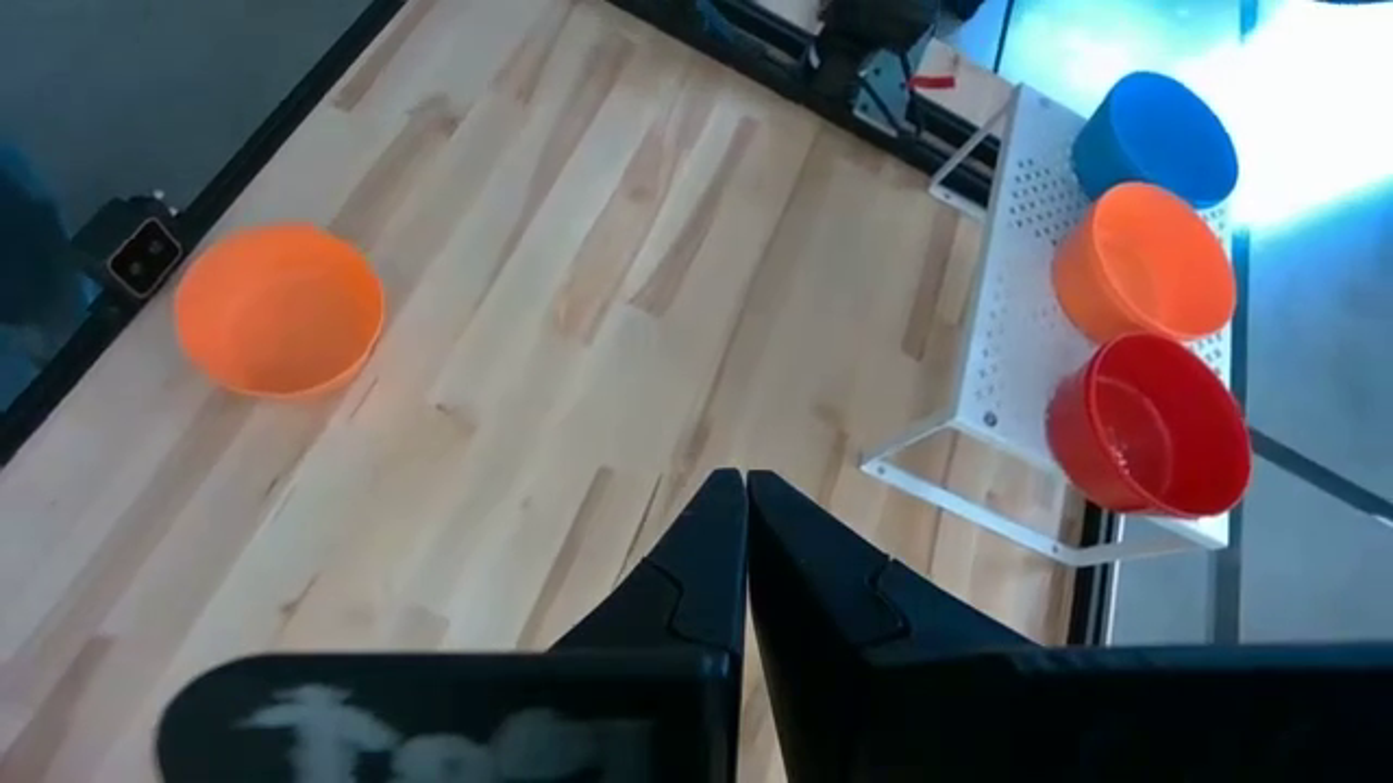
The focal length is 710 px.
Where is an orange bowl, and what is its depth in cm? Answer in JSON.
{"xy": [277, 296], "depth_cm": 48.4}
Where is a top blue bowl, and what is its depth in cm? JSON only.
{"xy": [1154, 140], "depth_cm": 55.8}
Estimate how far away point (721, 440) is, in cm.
54.8
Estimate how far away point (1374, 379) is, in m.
2.155
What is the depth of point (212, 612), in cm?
41.7
